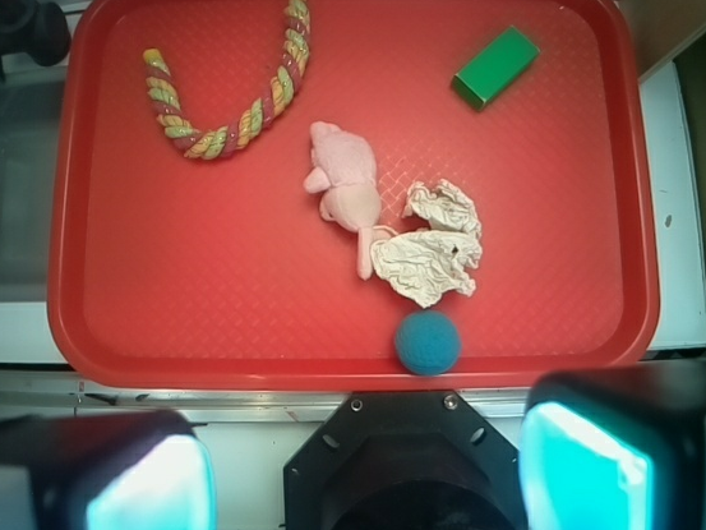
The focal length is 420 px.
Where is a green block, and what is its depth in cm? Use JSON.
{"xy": [494, 65], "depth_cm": 29.8}
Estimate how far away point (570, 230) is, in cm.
29.8
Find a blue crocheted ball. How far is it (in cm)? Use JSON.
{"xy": [427, 342], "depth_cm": 26.0}
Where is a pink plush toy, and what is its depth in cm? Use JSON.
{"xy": [346, 183], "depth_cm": 27.3}
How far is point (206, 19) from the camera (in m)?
0.310
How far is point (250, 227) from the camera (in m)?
0.292
